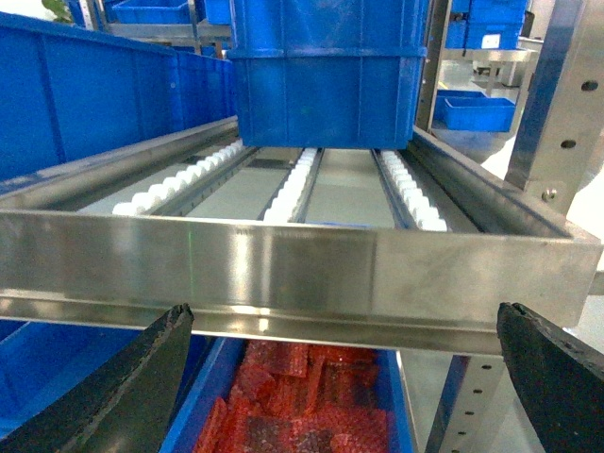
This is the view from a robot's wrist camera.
**What's the camera's distance to point <315, 256>?**
27.4 cm

**Is point <183, 430> nearer the camera than point <32, 388>, or is it the reverse?**
Point <183, 430>

**Point <444, 321>: more than 60 cm from the lens or not?**
No

**Depth estimate for point <27, 432>, please.**
6.1 cm

**distance from camera to point <565, 174>?**
35.4 cm

**Find the distance between point <32, 388> and point <444, 321>.**
88.2 cm

**Along the viewing direction, how far away is point <266, 125>?**
72.1 cm

**Distance of point <565, 174> relative to point <266, 125>?**
51.0 cm

